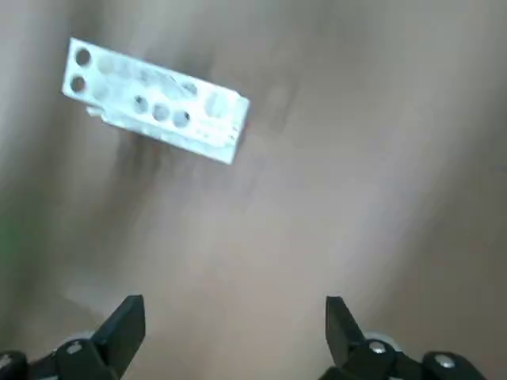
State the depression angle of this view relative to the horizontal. around 76 degrees
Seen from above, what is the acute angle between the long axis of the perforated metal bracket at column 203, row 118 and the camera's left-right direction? around 18 degrees
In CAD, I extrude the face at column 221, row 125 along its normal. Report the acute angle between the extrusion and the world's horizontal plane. around 87 degrees
